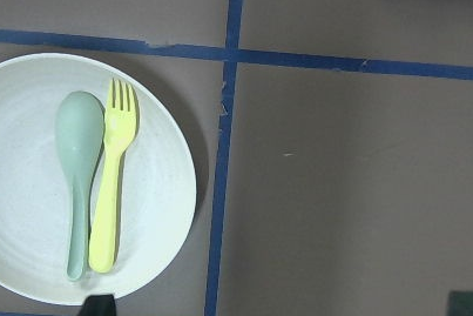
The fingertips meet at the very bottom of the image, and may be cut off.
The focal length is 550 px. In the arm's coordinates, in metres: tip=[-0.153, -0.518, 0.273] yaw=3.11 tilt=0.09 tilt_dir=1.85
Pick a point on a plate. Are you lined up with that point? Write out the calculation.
Plate: at (0, 193)
Going straight down, the gripper lands at: (253, 120)
Gap right in the image ≈ -0.201 m
Gap up in the image ≈ -0.054 m
Image right, in the arm's axes = (cos(yaw), sin(yaw)) = (cos(3.11), sin(3.11)) = (-1.000, 0.032)
Image up, in the arm's axes = (-sin(yaw), cos(yaw)) = (-0.032, -1.000)
Move = gap right * image right + gap up * image up = -0.201 * (-1.000, 0.032) + (-0.054) * (-0.032, -1.000) = (0.203, 0.048) m
Target = tip + move = (-0.153, -0.518) + (0.203, 0.048) = (0.050, -0.470) m
Length of the move = sqrt(0.203^2 + 0.048^2) = 0.209 m
Lined up (within 0.02 m)? 0.209 >= 0.02, so no
